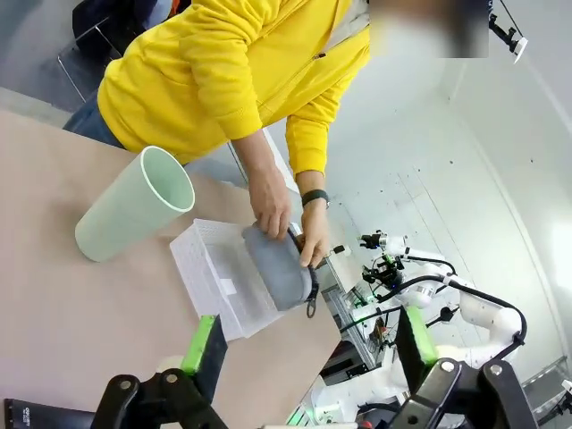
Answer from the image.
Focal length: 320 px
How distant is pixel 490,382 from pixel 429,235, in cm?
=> 331.2
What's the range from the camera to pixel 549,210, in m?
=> 2.085
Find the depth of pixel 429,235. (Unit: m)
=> 3.078
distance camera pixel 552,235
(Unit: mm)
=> 2160
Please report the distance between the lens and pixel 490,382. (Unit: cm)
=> 7.5
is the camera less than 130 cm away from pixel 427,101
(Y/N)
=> N
